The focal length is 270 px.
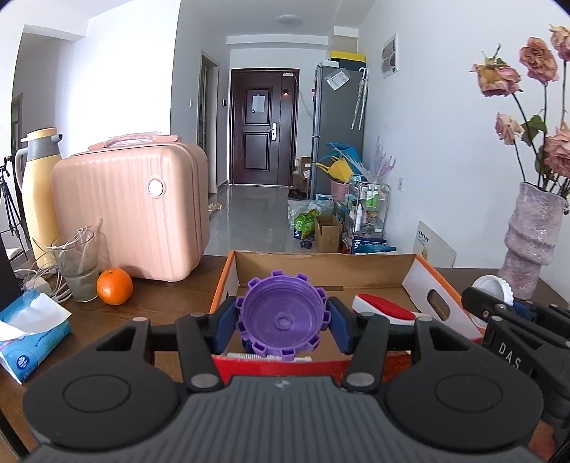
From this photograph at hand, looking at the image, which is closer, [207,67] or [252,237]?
[252,237]

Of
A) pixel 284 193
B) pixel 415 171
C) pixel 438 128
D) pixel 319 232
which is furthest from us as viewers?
pixel 284 193

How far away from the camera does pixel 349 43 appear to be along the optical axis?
9.000 feet

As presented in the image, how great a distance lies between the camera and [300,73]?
385.3 centimetres

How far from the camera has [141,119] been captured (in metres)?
2.236

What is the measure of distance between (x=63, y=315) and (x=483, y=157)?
4.171 ft

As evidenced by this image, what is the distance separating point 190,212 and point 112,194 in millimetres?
138

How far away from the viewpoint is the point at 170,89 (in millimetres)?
2131

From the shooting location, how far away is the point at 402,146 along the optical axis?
1.632m

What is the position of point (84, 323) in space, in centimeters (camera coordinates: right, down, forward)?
(-30.6, 13.2, 30.9)

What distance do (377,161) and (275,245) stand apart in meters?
1.203

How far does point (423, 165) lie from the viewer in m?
1.344

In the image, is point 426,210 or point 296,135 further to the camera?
point 296,135

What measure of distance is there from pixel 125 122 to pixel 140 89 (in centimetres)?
37.8

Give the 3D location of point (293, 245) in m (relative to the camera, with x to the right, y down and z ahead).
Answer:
(0.090, 0.070, 2.469)

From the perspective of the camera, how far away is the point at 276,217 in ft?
10.373

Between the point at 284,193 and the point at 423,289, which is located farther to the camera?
the point at 284,193

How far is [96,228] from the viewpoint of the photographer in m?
0.377

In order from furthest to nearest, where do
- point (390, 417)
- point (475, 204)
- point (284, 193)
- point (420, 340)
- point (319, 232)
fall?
point (284, 193), point (319, 232), point (475, 204), point (420, 340), point (390, 417)

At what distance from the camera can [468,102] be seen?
838 mm

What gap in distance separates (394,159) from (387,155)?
0.463 feet

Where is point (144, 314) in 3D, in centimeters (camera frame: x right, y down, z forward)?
(-21.3, 11.7, 35.5)

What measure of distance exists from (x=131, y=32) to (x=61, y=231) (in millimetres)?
2873
